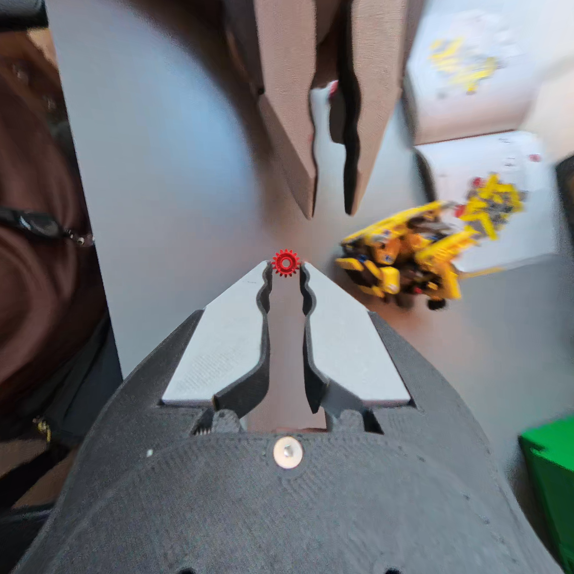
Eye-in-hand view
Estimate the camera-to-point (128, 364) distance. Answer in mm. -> Close to 175 mm.
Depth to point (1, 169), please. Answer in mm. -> Estimated at 209 mm.
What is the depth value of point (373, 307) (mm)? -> Roughly 193 mm from the viewpoint.
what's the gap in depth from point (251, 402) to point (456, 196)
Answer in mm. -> The gap is 122 mm.
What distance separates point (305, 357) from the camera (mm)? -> About 79 mm from the camera.
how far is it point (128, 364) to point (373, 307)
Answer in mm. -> Looks like 189 mm.
